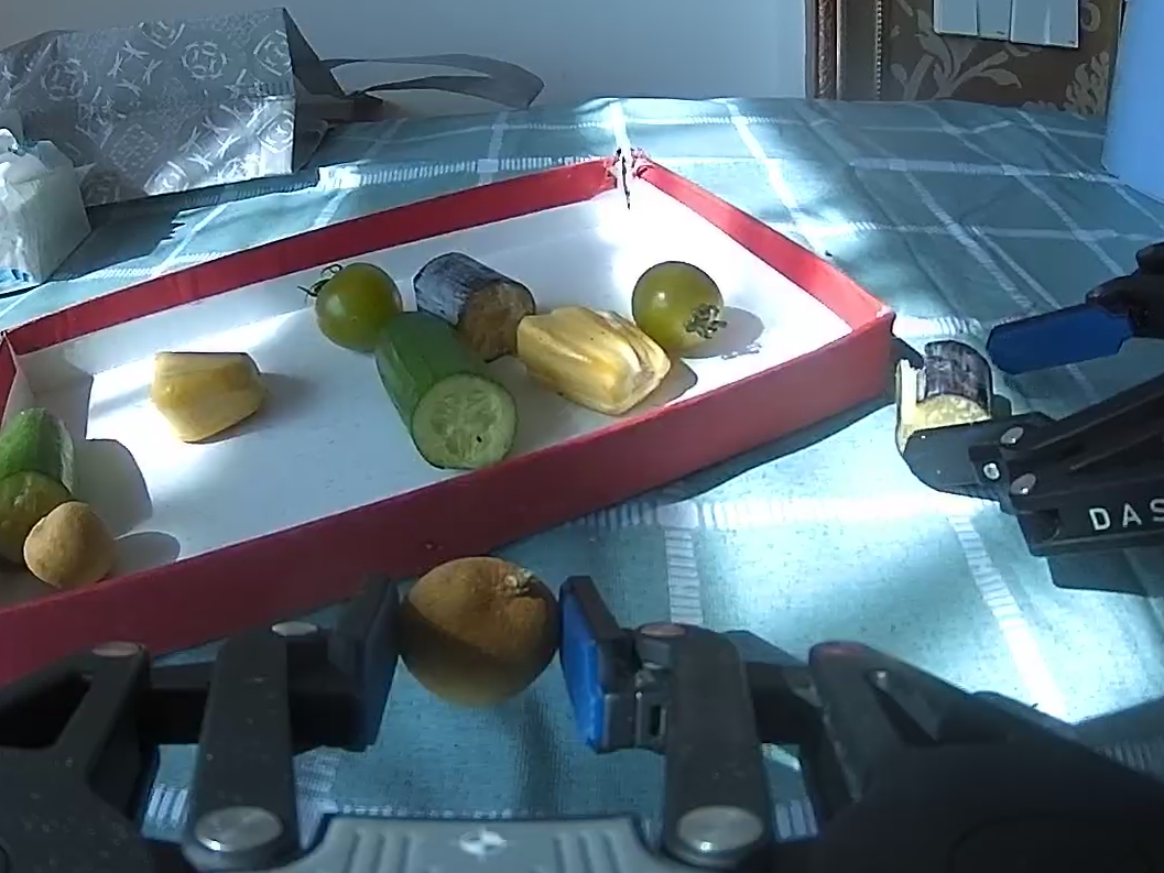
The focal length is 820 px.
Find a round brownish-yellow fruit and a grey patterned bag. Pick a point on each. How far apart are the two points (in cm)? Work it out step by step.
Round brownish-yellow fruit: at (479, 621), depth: about 13.6 cm
Grey patterned bag: at (161, 109), depth: about 52.0 cm
Difference across the image: about 32.5 cm
Depth difference = 52.0 - 13.6 = 38.4 cm
Total distance = sqrt(difference across the image^2 + depth difference^2) = sqrt(32.5^2 + 38.4^2) = 50.3 cm
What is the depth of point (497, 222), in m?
0.392
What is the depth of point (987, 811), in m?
0.055
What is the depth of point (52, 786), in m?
0.061
